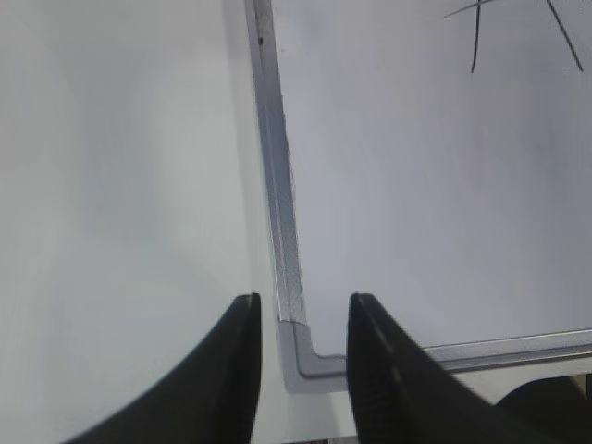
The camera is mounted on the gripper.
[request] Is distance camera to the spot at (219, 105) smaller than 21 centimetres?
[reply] no
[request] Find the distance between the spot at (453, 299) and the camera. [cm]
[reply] 33
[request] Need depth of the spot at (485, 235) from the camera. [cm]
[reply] 33
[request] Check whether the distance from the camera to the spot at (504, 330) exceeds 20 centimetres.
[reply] yes
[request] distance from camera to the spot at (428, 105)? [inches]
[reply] 13
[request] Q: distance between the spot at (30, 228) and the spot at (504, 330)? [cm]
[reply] 34
